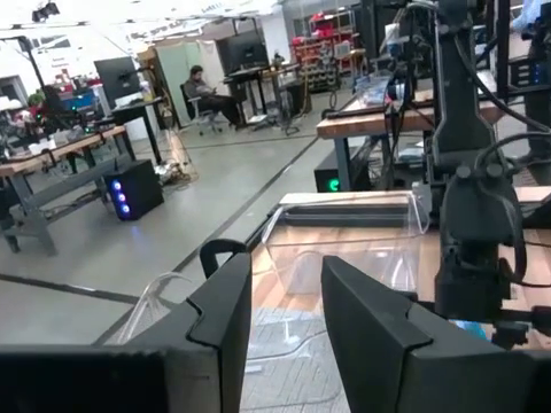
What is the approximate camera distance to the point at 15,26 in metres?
4.431

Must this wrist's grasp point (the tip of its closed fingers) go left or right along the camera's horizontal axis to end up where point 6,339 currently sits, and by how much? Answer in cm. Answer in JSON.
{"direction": "left", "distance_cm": 167.3}

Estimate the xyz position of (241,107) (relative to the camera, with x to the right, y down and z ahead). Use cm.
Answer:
(-53.2, -154.3, 577.4)

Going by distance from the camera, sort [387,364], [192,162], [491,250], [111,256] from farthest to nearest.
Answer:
[192,162], [111,256], [491,250], [387,364]

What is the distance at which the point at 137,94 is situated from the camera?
4446mm

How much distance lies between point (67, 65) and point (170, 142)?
167.3 cm

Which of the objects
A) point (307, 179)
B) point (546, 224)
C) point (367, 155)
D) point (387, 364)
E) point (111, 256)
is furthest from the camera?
point (307, 179)

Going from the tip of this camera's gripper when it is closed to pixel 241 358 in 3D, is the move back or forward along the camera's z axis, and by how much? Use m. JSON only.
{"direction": "back", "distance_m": 0.024}

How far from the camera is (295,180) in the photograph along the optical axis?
12.221 feet

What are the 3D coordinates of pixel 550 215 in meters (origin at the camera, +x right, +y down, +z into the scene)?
(0.470, 0.015, 0.651)

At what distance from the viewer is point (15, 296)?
267.7cm

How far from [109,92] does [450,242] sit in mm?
4559

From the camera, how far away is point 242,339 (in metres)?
0.086

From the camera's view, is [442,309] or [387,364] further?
[442,309]

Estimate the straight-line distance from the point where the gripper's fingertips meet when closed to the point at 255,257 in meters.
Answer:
0.670

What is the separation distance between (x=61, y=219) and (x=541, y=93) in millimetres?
4488

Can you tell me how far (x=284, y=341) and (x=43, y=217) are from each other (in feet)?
11.746

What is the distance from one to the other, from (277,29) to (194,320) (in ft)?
19.608

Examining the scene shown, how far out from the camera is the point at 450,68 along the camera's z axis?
0.440 m

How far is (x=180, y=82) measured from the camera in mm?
5577

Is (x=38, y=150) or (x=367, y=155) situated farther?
(x=38, y=150)

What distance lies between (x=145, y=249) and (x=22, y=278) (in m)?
1.045

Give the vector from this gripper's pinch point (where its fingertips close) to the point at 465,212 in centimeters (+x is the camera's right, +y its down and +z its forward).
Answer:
(17.3, -1.4, 24.6)

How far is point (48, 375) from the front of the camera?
3.3 cm

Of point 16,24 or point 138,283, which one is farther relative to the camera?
point 16,24

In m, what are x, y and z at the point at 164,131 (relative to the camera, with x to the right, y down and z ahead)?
(-1.597, -1.081, 5.282)

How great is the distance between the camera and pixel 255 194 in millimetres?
3605
